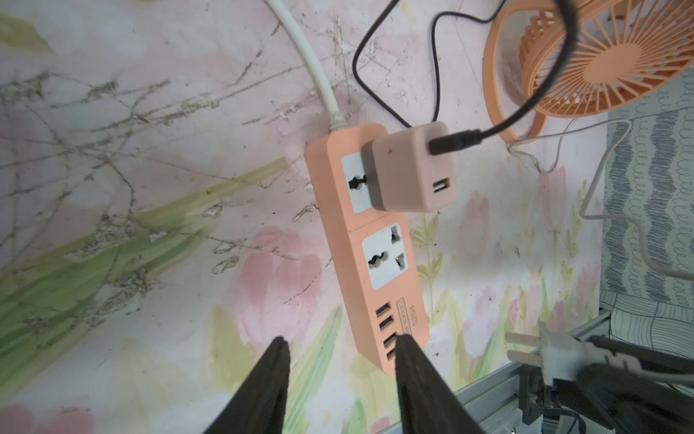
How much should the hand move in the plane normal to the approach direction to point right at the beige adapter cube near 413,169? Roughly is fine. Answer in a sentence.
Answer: Go 3 cm right and 5 cm up.
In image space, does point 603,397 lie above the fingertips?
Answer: No.
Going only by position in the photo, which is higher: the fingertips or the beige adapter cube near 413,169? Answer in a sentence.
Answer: In the photo, the beige adapter cube near 413,169 appears higher than the fingertips.
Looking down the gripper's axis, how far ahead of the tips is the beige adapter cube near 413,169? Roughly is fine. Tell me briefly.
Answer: Approximately 5 cm.
